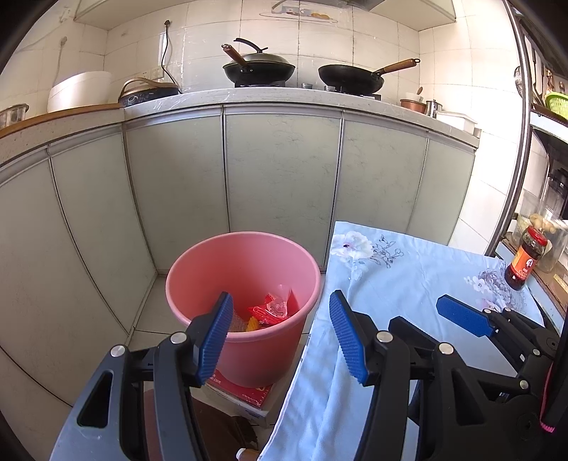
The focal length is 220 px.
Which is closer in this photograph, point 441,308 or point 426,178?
point 441,308

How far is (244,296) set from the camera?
445 millimetres

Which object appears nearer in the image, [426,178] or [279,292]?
[279,292]

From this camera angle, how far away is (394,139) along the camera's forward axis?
67.9cm

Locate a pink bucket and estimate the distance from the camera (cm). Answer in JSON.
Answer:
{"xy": [199, 276], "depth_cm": 36.5}

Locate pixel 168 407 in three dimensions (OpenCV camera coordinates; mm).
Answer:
(-32, 47, 42)

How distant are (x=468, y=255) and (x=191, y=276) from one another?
0.558 metres

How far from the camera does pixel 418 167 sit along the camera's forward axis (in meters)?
0.746

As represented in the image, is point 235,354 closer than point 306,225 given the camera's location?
Yes

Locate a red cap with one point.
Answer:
[537,235]

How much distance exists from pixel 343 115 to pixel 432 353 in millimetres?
747

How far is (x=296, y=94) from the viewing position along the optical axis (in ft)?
1.871

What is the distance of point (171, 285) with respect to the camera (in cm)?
27.4

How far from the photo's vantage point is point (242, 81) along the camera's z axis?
727mm

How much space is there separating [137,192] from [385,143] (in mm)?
947

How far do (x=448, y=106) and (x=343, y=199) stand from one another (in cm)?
94.8

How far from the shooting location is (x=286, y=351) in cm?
29.1

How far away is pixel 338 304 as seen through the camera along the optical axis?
10.5 centimetres

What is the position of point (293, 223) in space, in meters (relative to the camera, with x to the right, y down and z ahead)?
(0.041, -0.068, 0.837)
